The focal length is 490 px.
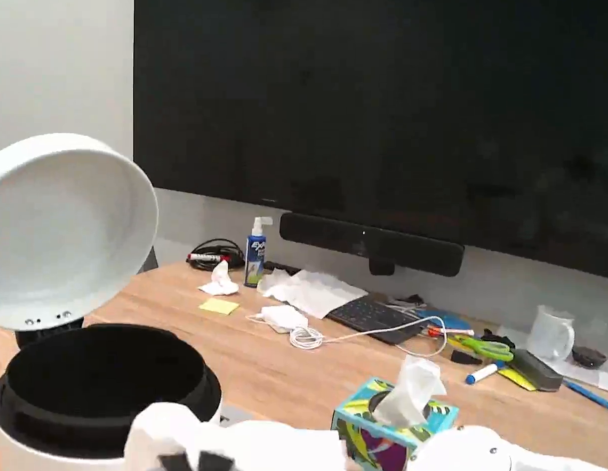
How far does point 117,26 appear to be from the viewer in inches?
65.69

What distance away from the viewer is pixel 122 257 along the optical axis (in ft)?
1.404

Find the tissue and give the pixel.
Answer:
[277,461]

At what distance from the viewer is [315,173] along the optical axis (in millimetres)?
1300

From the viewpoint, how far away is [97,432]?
0.836ft

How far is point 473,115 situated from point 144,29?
0.962 m

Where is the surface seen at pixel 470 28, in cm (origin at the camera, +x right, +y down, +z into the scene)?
(35.2, -43.4, 109.8)

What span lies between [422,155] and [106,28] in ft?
3.971

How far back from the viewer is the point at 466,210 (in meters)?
1.150

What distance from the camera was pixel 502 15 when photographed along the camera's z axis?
3.498 ft

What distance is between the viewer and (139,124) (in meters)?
1.530

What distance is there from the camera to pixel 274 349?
0.965 meters

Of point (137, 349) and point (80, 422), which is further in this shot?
point (137, 349)

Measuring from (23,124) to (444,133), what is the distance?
1.739 meters

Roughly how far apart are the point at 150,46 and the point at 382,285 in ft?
3.188

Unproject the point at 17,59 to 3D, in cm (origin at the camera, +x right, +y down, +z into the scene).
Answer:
(-118.0, -79.3, 195.2)

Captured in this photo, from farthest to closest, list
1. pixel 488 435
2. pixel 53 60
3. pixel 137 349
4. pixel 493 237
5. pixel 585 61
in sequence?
pixel 53 60 > pixel 493 237 > pixel 585 61 > pixel 137 349 > pixel 488 435

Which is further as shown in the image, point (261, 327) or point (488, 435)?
point (261, 327)
